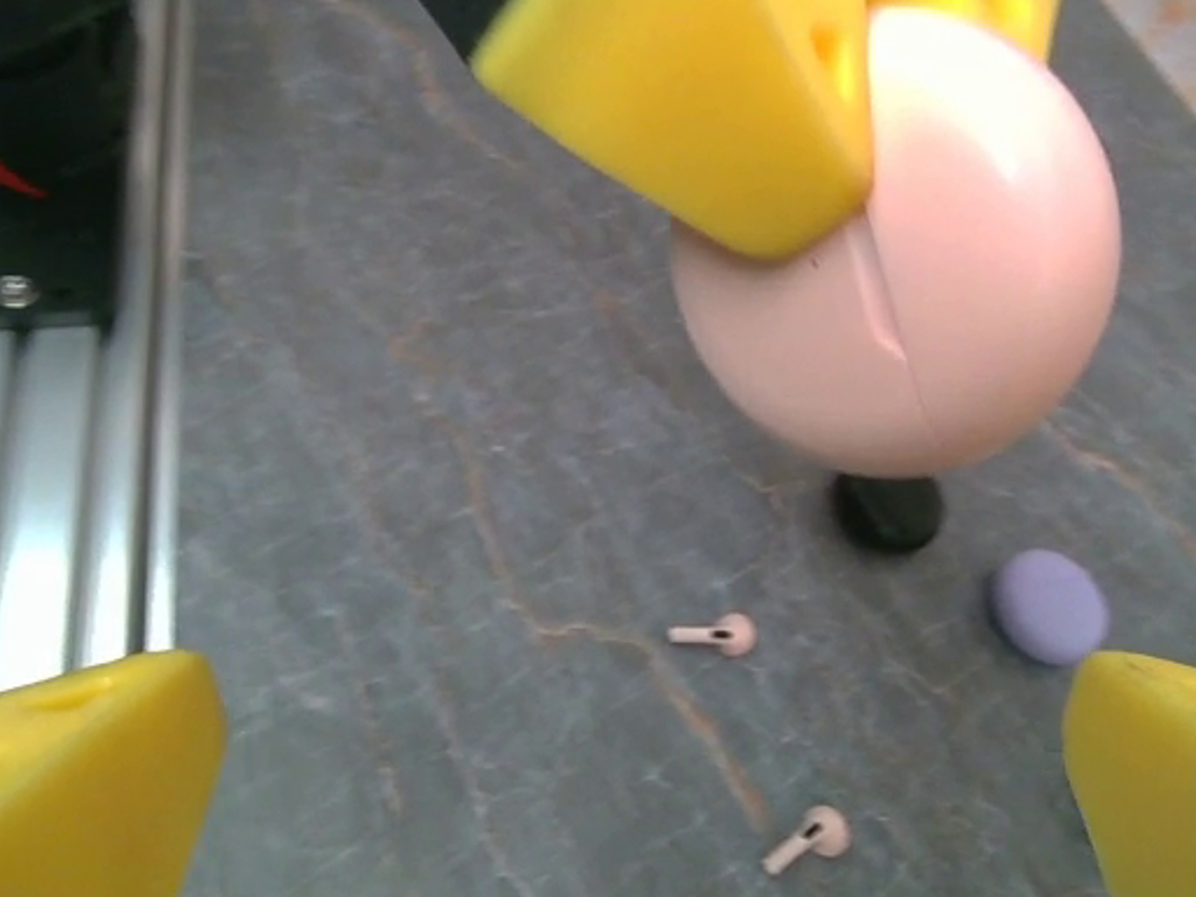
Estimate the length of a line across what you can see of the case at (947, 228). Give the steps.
Physical span ≈ 4.5 cm
Endpoints: (763, 426), (1071, 96)
Span in the image = √((1071 − 763)² + (426 − 96)²) = 451 px
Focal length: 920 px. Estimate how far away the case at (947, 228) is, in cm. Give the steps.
Depth = focal length × physical span ÷ span in the image = 920 × 4.5 ÷ 451 = 9.2 cm
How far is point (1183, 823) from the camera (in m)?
0.076
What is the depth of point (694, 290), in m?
0.106
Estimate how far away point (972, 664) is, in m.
0.379
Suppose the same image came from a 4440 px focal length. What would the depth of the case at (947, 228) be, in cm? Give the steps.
Depth = focal length × physical span ÷ span in the image = 4440 × 4.5 ÷ 451 = 44.3 cm
